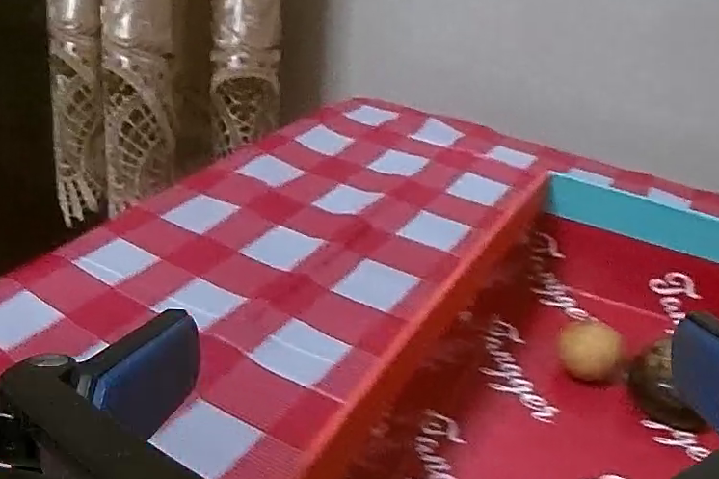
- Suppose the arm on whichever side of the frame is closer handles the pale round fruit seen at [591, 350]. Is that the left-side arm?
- no
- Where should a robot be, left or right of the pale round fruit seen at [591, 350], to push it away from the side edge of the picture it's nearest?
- right
